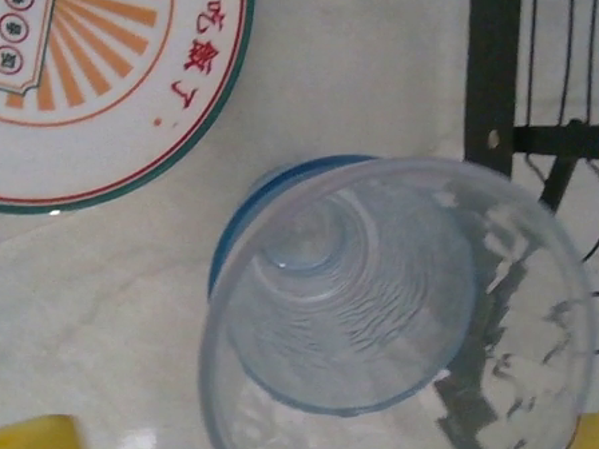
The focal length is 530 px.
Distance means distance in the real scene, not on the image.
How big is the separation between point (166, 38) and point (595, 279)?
0.934 ft

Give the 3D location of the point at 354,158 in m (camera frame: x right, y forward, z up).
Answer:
(0.031, 0.290, 0.036)

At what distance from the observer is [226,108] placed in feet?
0.912

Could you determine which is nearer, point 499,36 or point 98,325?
point 499,36

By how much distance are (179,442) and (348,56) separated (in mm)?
240

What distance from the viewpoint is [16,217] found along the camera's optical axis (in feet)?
0.904

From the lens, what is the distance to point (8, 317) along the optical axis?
0.931 ft

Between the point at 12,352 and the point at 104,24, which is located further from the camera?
the point at 12,352

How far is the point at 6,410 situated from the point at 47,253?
94 mm

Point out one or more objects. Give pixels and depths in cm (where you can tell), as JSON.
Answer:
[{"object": "glasses", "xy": [396, 350]}, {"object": "plate", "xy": [50, 42], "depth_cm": 24.4}]

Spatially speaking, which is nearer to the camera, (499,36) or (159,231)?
(499,36)

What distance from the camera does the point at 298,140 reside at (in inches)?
11.22

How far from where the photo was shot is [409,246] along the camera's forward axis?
6.28 inches

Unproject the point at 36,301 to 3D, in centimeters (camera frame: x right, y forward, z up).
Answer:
(-14.0, 28.4, -4.1)

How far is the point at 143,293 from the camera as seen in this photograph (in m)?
0.290

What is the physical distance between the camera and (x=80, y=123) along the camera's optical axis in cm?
25.1

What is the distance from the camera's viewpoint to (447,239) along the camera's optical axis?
0.157m
